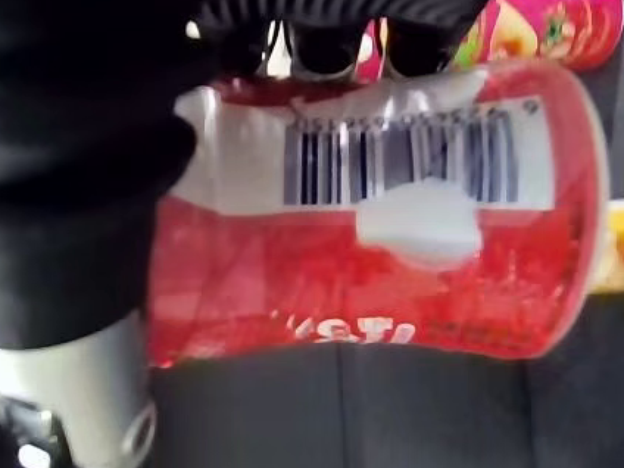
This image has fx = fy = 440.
Q1. Calculate the distance from pixel 436,84 to pixel 359,330. Give it in mm.
A1. 53 mm

Q2. 50 mm — is pixel 284,175 closer than that to the camera?
A2. No

Q3. Camera-to-pixel 290,171 range (mm)?
A3. 88 mm

Q4. Could you tell me how far apart pixel 284,175 and pixel 250,142 really are (mm)?
A4. 9 mm

